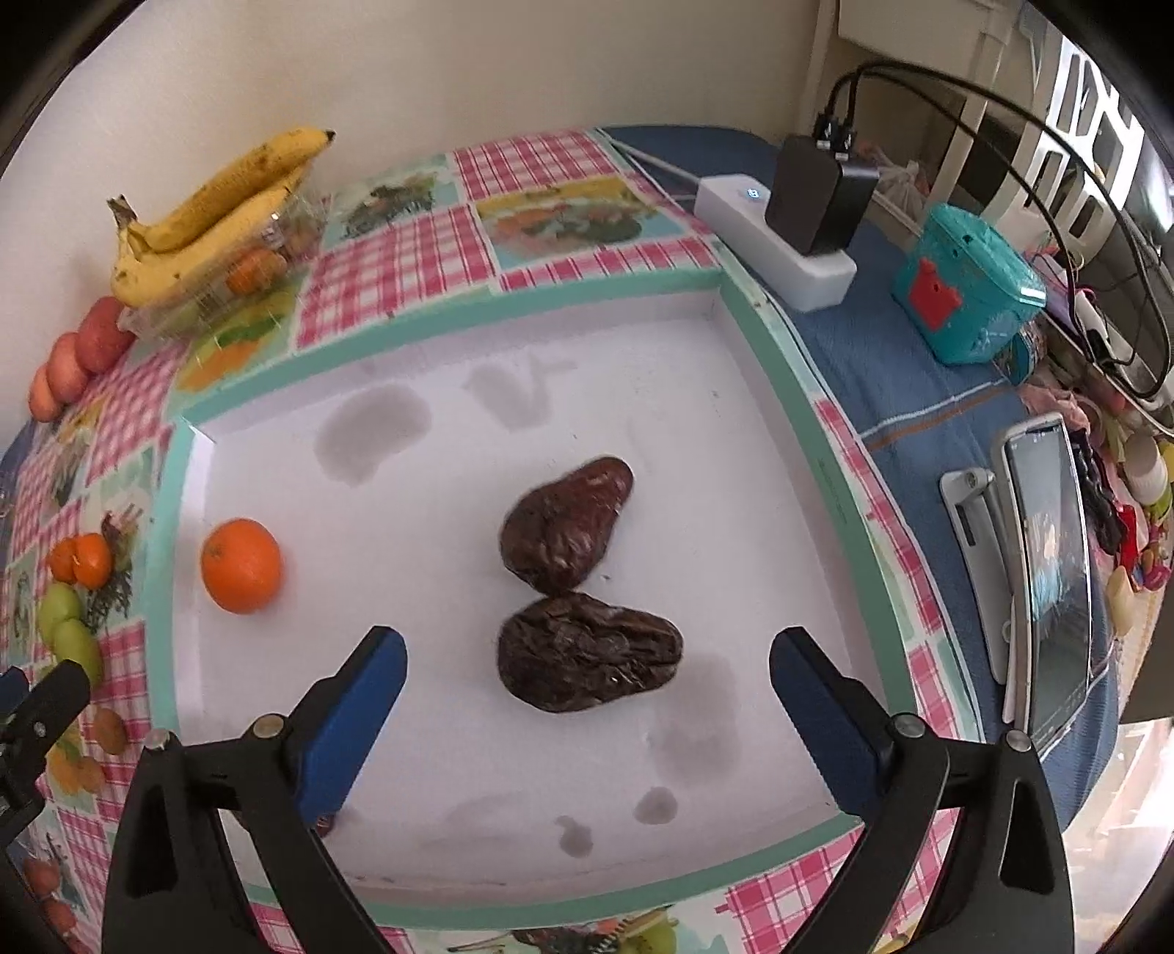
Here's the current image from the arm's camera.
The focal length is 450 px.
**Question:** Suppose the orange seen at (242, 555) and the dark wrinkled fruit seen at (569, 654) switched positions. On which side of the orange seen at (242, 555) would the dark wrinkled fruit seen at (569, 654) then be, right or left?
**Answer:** left

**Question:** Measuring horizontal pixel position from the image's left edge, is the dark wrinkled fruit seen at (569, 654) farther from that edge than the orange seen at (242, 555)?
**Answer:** yes

